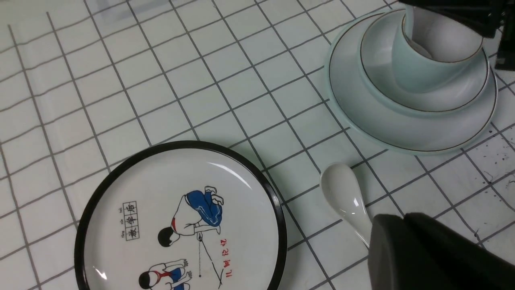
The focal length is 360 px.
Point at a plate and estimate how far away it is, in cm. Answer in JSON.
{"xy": [181, 230], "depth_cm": 34.4}
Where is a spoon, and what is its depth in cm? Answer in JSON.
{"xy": [338, 181], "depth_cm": 35.2}
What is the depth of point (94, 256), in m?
0.33
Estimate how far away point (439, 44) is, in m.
0.35
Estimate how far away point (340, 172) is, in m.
0.35
